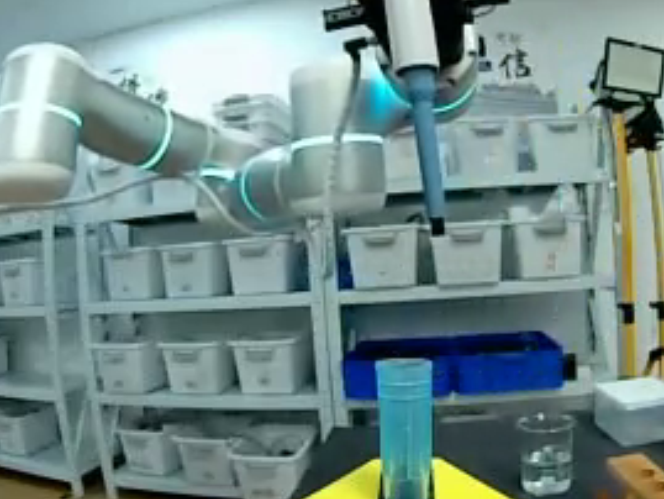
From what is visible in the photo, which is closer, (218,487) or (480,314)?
(218,487)

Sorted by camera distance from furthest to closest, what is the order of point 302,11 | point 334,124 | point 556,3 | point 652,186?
point 302,11
point 556,3
point 652,186
point 334,124

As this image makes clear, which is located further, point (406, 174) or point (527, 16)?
point (527, 16)

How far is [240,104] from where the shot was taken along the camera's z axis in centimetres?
213.9

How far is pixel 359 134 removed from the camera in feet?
1.768

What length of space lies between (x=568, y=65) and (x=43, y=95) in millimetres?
2559

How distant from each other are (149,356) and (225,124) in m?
1.075

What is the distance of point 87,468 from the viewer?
7.683 ft

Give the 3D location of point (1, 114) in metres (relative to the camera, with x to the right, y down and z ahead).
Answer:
(-0.389, -0.157, 0.503)

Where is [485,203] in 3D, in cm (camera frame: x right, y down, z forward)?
(68.9, -21.2, 229.0)

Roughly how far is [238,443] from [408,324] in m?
0.998

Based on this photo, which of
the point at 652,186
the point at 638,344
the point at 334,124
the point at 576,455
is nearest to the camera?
the point at 334,124

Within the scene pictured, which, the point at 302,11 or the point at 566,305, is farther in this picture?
the point at 302,11

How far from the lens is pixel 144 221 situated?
2463mm

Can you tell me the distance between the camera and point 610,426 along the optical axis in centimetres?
63.5

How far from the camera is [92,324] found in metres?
2.627

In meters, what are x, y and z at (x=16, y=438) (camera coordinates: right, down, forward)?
(-1.824, 1.008, 2.406)

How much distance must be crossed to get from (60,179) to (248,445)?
1.767 metres

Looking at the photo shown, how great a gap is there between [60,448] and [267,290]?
170.5 centimetres

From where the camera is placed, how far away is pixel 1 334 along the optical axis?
283.1cm

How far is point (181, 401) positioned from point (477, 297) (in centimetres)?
146.0

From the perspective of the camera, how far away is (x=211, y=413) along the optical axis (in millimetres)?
2438

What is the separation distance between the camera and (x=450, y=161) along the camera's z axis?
210.2 cm
